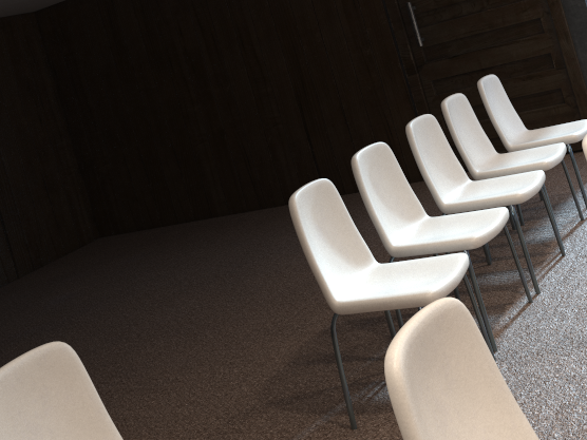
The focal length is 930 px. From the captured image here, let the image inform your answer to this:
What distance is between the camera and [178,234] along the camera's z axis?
28.7 feet

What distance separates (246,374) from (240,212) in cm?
430

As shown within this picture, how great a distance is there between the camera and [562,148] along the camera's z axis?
5.21m

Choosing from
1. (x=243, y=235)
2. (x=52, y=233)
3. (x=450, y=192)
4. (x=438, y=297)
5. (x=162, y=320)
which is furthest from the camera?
(x=52, y=233)

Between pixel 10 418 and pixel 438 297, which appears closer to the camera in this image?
pixel 10 418

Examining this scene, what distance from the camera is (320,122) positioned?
8156 mm

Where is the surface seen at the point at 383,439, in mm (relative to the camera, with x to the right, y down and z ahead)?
(328, 777, 3597)

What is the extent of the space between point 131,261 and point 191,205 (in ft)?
3.77

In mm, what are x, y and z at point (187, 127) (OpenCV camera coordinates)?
(-1020, -882, 8898)

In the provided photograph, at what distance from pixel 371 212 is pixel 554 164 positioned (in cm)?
137

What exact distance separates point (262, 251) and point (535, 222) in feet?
7.22

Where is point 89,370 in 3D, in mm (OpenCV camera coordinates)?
(-1149, 825, 5493)

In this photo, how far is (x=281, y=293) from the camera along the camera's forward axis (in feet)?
19.2

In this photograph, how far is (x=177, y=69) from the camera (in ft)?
28.7

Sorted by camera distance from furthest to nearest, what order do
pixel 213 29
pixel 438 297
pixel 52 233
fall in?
pixel 52 233, pixel 213 29, pixel 438 297

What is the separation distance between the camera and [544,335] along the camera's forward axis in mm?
4055

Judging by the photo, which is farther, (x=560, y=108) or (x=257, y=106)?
(x=257, y=106)

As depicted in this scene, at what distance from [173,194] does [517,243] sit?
4569 millimetres

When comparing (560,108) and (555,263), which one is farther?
(560,108)

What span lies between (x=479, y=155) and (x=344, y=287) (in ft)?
6.33

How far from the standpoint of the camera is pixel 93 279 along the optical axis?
26.0 ft

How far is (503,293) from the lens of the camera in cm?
468

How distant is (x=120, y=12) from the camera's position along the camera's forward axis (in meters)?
8.88
